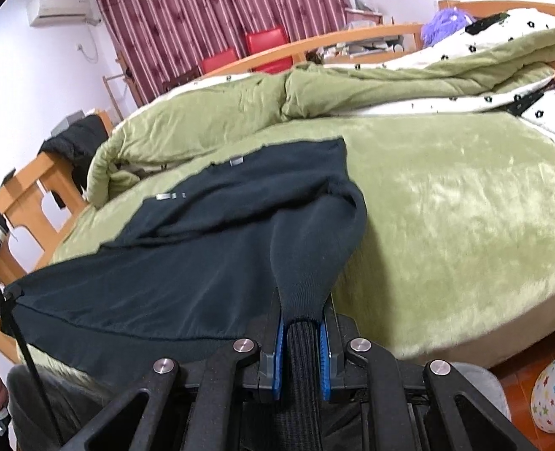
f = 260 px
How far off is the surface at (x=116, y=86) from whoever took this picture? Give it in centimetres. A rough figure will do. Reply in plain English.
The surface at (x=116, y=86) sits about 217 cm away.
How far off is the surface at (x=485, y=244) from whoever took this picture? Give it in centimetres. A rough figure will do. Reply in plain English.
The surface at (x=485, y=244) sits about 24 cm away.
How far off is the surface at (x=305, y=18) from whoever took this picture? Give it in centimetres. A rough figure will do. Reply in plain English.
The surface at (x=305, y=18) sits about 190 cm away.
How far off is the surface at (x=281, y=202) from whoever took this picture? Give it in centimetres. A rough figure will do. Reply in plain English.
The surface at (x=281, y=202) sits about 38 cm away.
